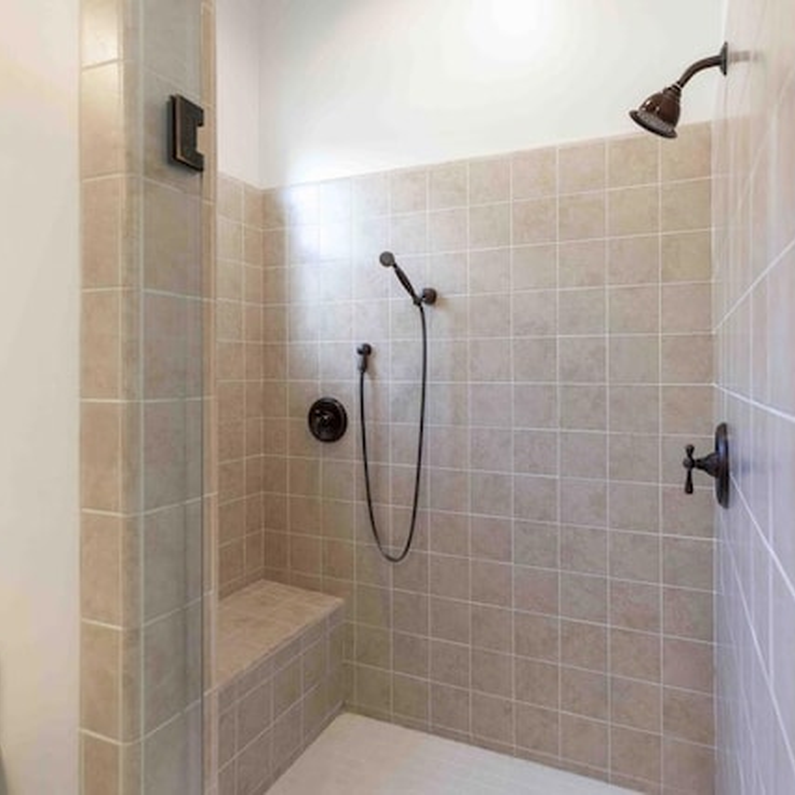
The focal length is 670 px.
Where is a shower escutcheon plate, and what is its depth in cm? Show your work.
Location: (712, 466)
Edges: (719, 503), (721, 423)
Apparent size = sqrt((721 - 719)**2 + (503 - 423)**2) = 80 px
Actual size ~ 16.3 cm
Depth = focal length * actual size / apparent size = 670 * 16.3 / 80 = 136.5 cm
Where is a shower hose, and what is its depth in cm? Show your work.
Location: (419, 449)
Edges: (388, 559), (417, 304)
Apparent size = sqrt((417 - 388)**2 + (559 - 304)**2) = 257 px
Actual size ~ 87.1 cm
Depth = focal length * actual size / apparent size = 670 * 87.1 / 257 = 227.1 cm
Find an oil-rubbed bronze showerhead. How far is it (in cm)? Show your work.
Location: (671, 101)
Edges: (645, 129), (725, 47)
Apparent size = sqrt((725 - 645)**2 + (129 - 47)**2) = 115 px
Actual size ~ 24.2 cm
Depth = focal length * actual size / apparent size = 670 * 24.2 / 115 = 141.0 cm
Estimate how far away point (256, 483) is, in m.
2.452
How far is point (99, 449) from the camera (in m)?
0.974
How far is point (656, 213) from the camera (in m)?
1.898
